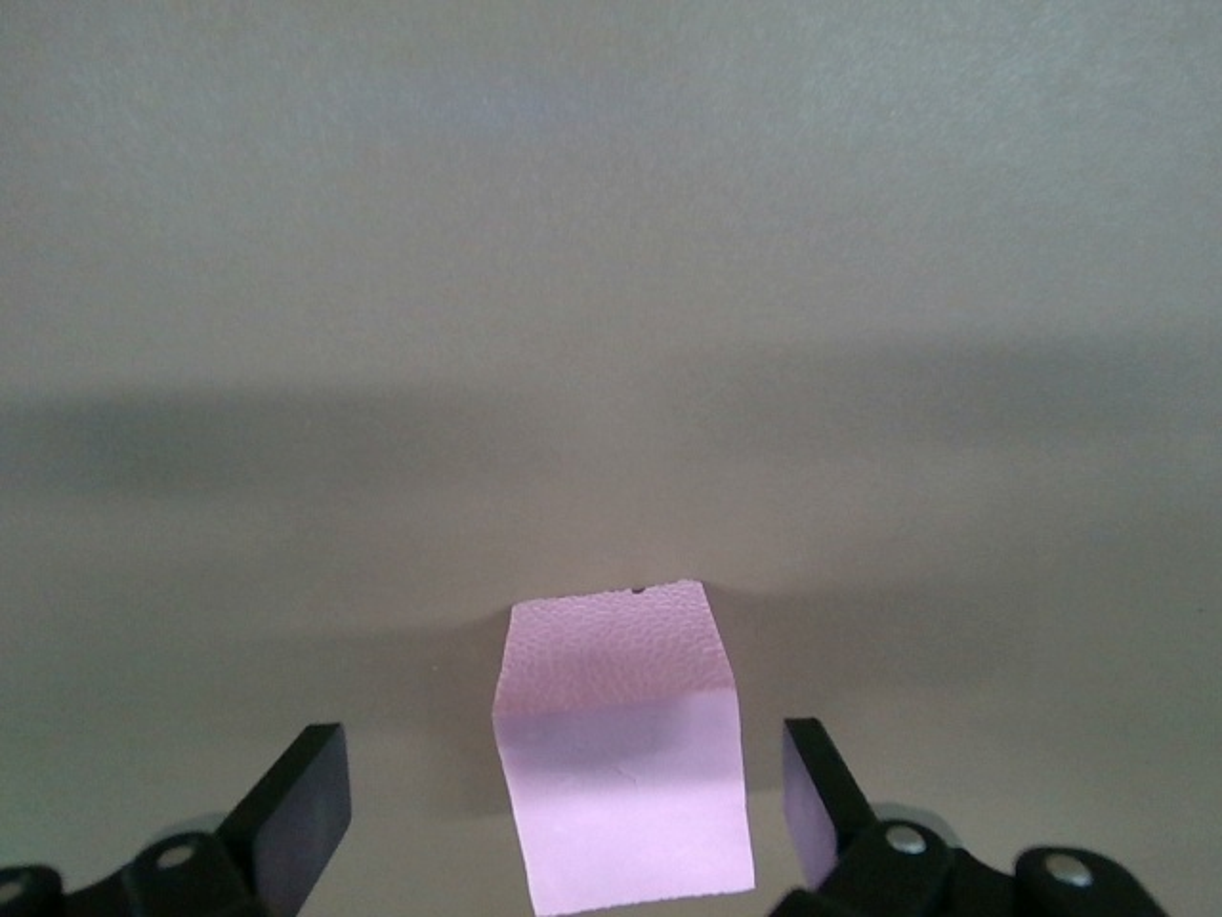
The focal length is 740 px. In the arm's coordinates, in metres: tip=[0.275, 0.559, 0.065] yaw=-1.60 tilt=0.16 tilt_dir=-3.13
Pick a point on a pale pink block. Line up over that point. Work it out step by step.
Pale pink block: at (621, 755)
Spot straight below the gripper: (571, 669)
Error right in the image ≈ 0.011 m
Error up in the image ≈ -0.017 m
Image right, in the arm's axes = (cos(yaw), sin(yaw)) = (cos(-1.60), sin(-1.60)) = (-0.029, -1.000)
Image up, in the arm's axes = (-sin(yaw), cos(yaw)) = (1.000, -0.029)
Move = error right * image right + error up * image up = 0.011 * (-0.029, -1.000) + (-0.017) * (1.000, -0.029) = (-0.017, -0.011) m
Goal = tip + move = (0.275, 0.559) + (-0.017, -0.011) = (0.258, 0.548) m
Distance to move = sqrt((-0.017)^2 + (-0.011)^2) = 0.02025 m
Lined up already (within 0.02 m)? 0.02025 >= 0.02, so no
